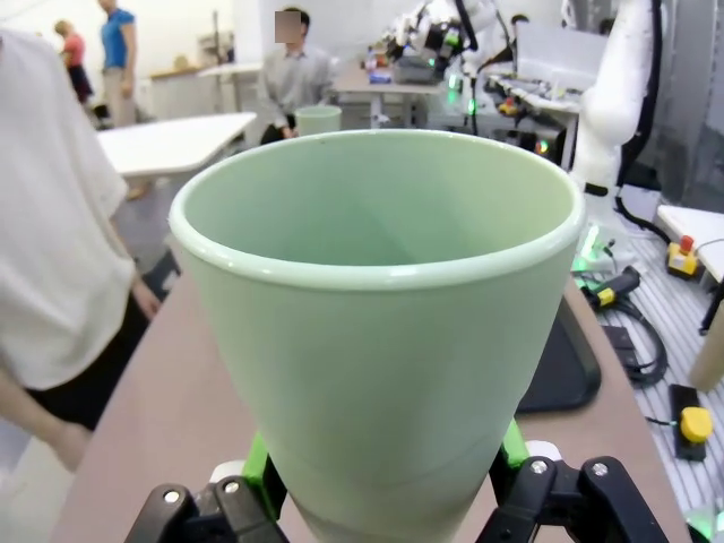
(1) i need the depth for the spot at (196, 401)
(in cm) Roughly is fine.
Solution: 40cm or so.
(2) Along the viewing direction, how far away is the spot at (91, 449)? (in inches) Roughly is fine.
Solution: 13in.
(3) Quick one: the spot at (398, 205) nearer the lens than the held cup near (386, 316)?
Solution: no
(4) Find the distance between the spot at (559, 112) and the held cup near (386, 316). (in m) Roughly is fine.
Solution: They're about 2.58m apart.
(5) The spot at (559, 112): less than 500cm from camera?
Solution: yes
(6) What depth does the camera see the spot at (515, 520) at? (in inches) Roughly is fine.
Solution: 3in or so.
